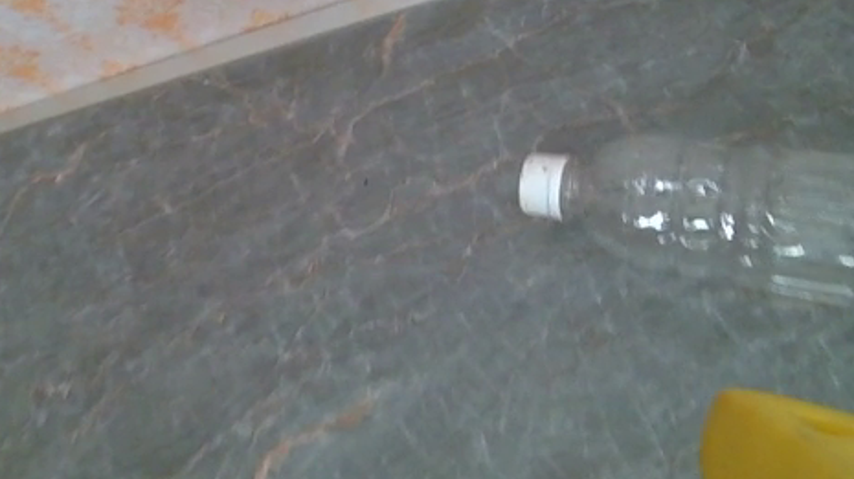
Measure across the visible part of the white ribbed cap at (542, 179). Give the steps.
Physical span: about 2.9 cm
Edge pixels: (538, 215), (546, 155)
Span in the image = sqrt((546 - 538)^2 + (215 - 155)^2) = 61 px
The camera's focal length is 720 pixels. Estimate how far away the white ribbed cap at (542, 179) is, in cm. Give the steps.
Depth = focal length * physical span / span in the image = 720 * 2.9 / 61 = 34.2 cm
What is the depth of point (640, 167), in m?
0.325
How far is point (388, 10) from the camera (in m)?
0.489
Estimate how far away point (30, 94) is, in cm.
62.6
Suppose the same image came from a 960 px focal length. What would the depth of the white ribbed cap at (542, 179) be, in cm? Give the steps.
Depth = focal length * physical span / span in the image = 960 * 2.9 / 61 = 45.6 cm
